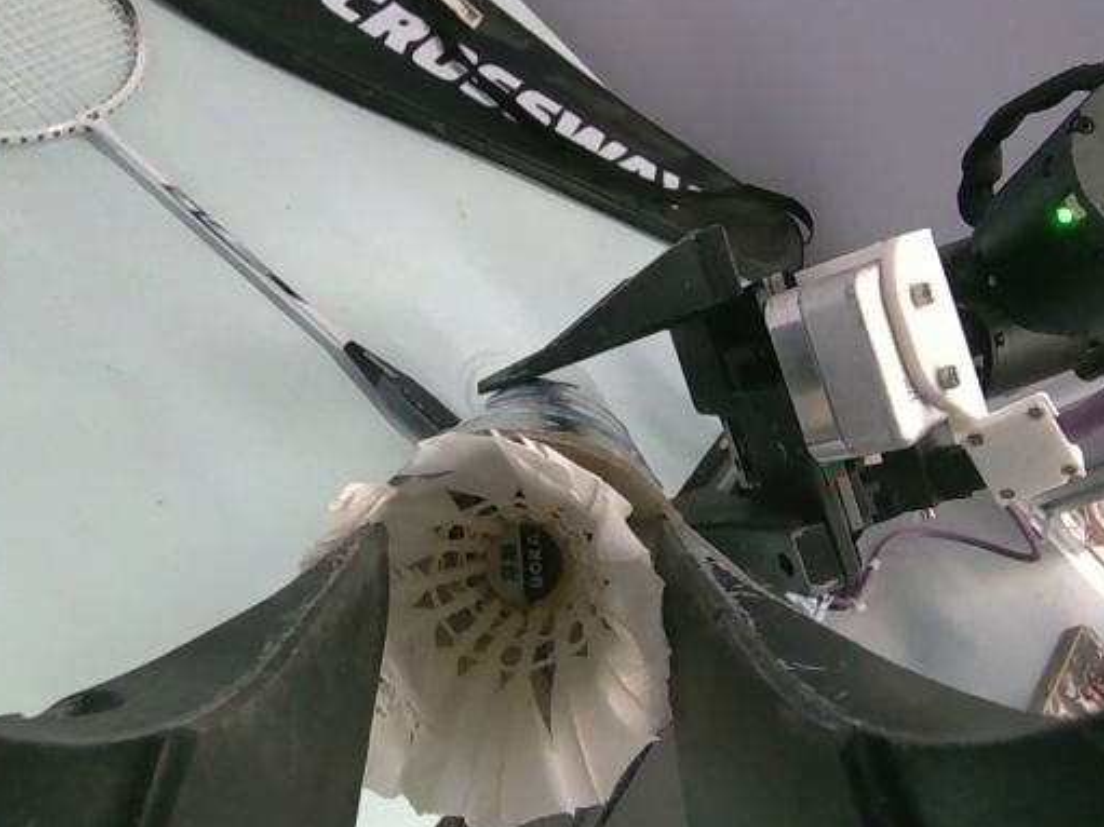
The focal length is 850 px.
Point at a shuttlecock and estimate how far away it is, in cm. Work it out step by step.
Pixel: (521, 694)
Endpoints: (448, 435), (548, 815)
Apparent size = sqrt((548 - 448)**2 + (815 - 435)**2) = 393 px
Actual size ~ 7.1 cm
Distance = focal length * actual size / apparent size = 850 * 7.1 / 393 = 15.4 cm
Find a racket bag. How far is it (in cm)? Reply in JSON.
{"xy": [340, 1], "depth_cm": 69.0}
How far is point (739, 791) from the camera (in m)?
0.093
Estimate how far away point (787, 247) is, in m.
0.800
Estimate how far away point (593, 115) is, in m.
0.780
